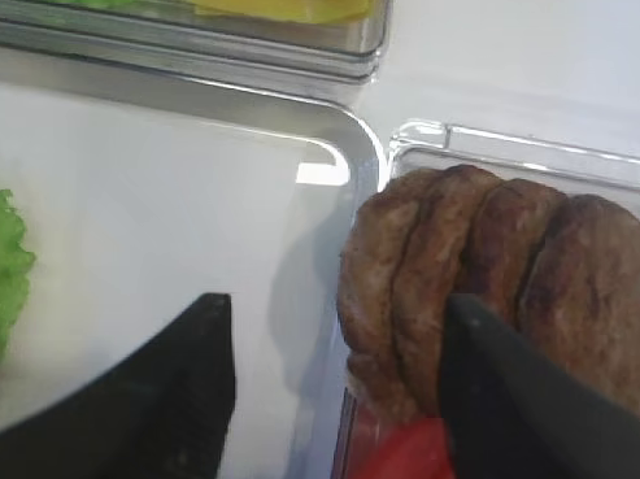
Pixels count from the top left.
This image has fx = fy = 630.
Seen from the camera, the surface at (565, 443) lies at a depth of 7 centimeters.
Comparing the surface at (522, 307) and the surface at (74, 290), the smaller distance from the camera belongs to the surface at (522, 307).
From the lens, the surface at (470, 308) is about 11 centimeters away.
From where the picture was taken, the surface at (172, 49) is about 24 centimeters away.
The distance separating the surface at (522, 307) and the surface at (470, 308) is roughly 12 centimeters.
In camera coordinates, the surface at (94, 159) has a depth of 28 centimeters.
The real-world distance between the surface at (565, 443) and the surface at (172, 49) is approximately 21 centimeters.
